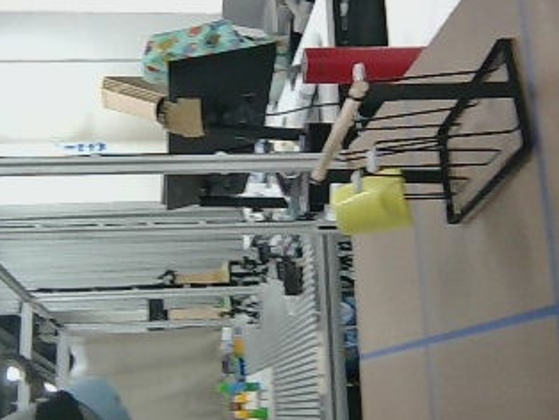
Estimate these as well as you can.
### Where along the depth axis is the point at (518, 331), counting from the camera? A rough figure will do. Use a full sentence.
In camera coordinates, the point at (518, 331) has a depth of 33 inches.

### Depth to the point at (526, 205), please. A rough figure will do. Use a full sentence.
The camera's distance to the point at (526, 205) comes out to 32 inches.

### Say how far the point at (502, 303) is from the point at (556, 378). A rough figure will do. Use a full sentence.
The vector from the point at (502, 303) to the point at (556, 378) has a length of 5 inches.

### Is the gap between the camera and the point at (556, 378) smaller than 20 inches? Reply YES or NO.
NO

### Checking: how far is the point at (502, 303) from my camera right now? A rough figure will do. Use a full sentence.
The point at (502, 303) appears at a camera distance of 34 inches.

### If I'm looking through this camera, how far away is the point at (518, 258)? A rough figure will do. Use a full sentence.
Measured from the camera, the point at (518, 258) is 33 inches away.

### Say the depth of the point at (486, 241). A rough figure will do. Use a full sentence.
Along the camera's viewing axis, the point at (486, 241) is 36 inches out.

